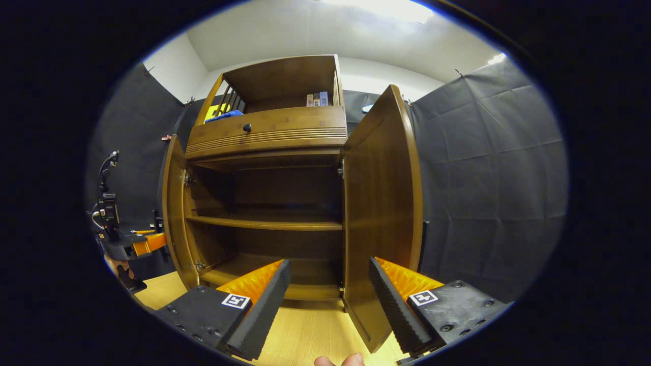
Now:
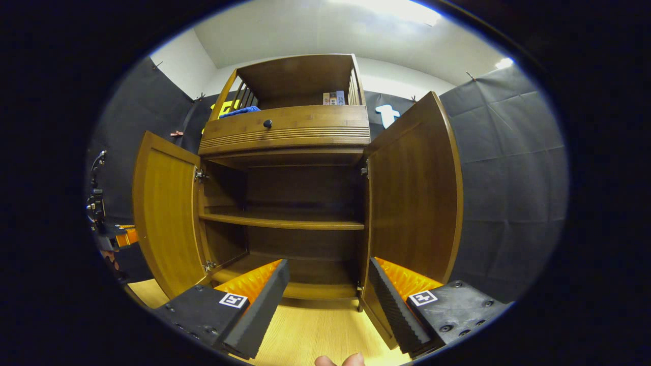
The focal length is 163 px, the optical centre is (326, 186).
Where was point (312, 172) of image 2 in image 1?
[296, 174]
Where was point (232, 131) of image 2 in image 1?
[215, 135]
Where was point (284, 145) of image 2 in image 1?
[263, 148]
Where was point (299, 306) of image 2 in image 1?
[285, 307]
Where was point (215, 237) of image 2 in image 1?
[203, 238]
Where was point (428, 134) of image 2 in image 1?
[388, 131]
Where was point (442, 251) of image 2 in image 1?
[403, 253]
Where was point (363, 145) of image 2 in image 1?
[339, 145]
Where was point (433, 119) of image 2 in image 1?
[392, 116]
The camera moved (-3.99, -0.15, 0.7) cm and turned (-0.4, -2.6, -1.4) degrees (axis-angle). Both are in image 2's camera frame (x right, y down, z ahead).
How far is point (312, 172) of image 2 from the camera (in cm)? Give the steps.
Match in image 1: (296, 174)
Lens distortion: small
With the camera's turn undone = (296, 174) rotated by (0.4, 2.6, 1.4) degrees = (304, 172)
Parallax in x = 304 − 312 = -8 px, too small to triangulate
Depth ≈ 72.9 cm
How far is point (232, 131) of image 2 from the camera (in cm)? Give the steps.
Match in image 1: (215, 135)
Lens distortion: too large to triangulate
Depth ≈ 44.8 cm
